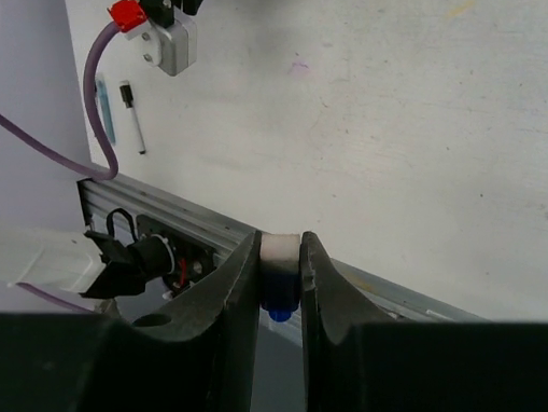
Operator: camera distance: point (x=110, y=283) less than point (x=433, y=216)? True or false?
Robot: False.
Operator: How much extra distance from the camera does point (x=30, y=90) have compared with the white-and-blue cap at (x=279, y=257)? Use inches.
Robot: 25.3 inches.
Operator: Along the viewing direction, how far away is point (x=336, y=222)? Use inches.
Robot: 16.6 inches.
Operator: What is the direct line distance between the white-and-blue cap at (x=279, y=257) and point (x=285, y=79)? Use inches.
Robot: 12.7 inches.
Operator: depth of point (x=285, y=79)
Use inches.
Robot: 16.4 inches.
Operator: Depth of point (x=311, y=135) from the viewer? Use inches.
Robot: 16.3 inches.
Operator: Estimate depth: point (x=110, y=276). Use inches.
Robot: 22.3 inches.
